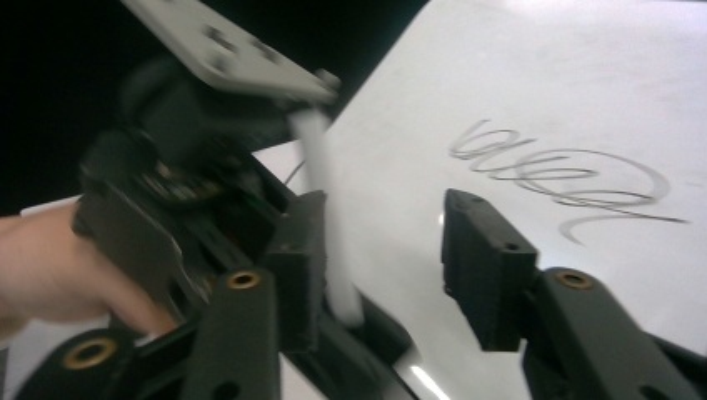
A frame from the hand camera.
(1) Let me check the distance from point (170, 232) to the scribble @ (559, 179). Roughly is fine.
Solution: 21 centimeters
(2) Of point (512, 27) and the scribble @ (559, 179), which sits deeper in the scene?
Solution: point (512, 27)
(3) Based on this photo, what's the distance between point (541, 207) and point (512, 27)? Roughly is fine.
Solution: 16 centimeters
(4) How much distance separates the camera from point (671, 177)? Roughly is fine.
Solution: 19 centimeters
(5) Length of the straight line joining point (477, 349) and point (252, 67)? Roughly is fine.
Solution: 19 centimeters
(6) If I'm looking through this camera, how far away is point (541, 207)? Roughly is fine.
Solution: 22 centimeters
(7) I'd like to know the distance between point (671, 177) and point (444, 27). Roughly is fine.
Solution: 23 centimeters
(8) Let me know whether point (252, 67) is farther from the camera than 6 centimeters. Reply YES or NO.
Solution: YES
